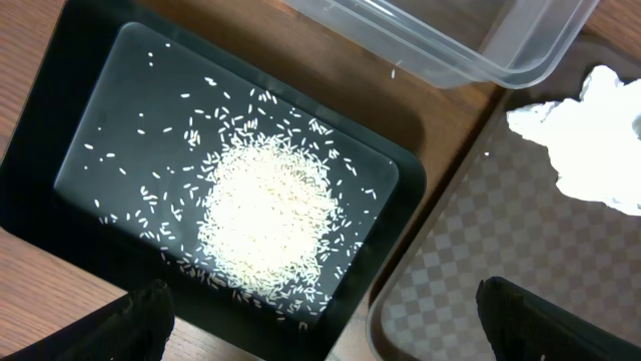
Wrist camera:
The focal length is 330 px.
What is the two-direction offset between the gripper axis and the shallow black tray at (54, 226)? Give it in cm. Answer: Shift 21.1 cm to the left and 7.2 cm down.
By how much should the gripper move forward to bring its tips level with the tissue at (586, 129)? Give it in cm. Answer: 16.7 cm from the fingertips.
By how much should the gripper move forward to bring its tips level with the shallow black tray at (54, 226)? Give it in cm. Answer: I'd say 14.1 cm.
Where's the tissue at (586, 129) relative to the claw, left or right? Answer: Easy: right.
